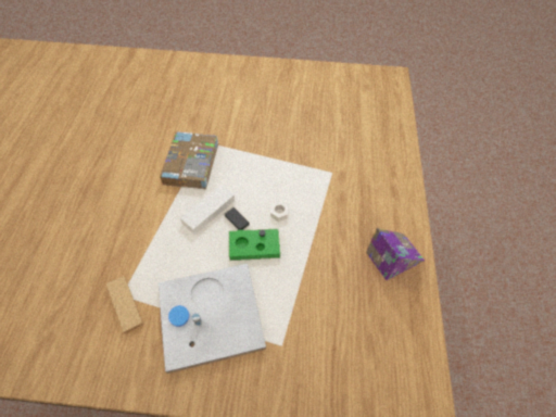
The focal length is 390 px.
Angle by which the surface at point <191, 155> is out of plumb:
90 degrees
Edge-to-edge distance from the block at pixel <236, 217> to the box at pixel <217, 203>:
12 mm
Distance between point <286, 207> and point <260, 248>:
94 mm
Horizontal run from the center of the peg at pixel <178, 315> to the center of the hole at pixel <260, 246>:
178 mm
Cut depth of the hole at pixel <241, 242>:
10 mm
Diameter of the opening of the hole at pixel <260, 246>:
17 mm
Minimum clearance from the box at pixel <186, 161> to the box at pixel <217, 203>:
25 mm
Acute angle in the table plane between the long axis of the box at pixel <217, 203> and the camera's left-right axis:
48 degrees
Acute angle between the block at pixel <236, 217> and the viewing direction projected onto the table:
43 degrees
